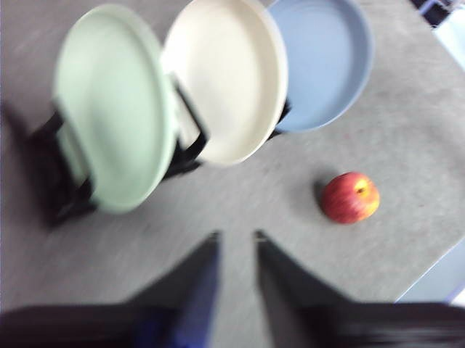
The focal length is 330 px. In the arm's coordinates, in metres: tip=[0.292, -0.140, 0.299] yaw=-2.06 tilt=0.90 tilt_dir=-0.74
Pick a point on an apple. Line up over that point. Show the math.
Apple: pixel (351, 197)
Going straight down, the gripper lands at: (162, 315)
Gap right in the picture ≈ 0.235 m
Gap up in the picture ≈ 0.151 m
Picture right, in the arm's axes = (cos(yaw), sin(yaw)) = (cos(-2.06), sin(-2.06)) = (-0.470, -0.883)
Picture up, in the arm's axes = (-sin(yaw), cos(yaw)) = (0.883, -0.470)
Move = gap right × picture right + gap up × picture up = 0.235 × (-0.470, -0.883) + 0.151 × (0.883, -0.470) = (0.023, -0.278) m
Target = tip + move = (0.292, -0.140) + (0.023, -0.278) = (0.315, -0.418) m
Length of the move = √(0.023² + (-0.278)²) = 0.279 m
Lined up before the move (within 0.02 m)? 0.279 ≥ 0.02, so no
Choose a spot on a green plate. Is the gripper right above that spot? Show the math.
Green plate: pixel (116, 109)
Going straight down, the gripper lands at: (162, 315)
Gap right in the picture ≈ -0.080 m
Gap up in the picture ≈ 0.188 m
Picture right, in the arm's axes = (cos(yaw), sin(yaw)) = (cos(-2.06), sin(-2.06)) = (-0.470, -0.883)
Picture up, in the arm's axes = (-sin(yaw), cos(yaw)) = (0.883, -0.470)
Move = gap right × picture right + gap up × picture up = -0.080 × (-0.470, -0.883) + 0.188 × (0.883, -0.470) = (0.204, -0.018) m
Target = tip + move = (0.292, -0.140) + (0.204, -0.018) = (0.496, -0.158) m
Length of the move = √(0.204² + (-0.018)²) = 0.205 m
Lined up (within 0.02 m)? 0.205 ≥ 0.02, so no
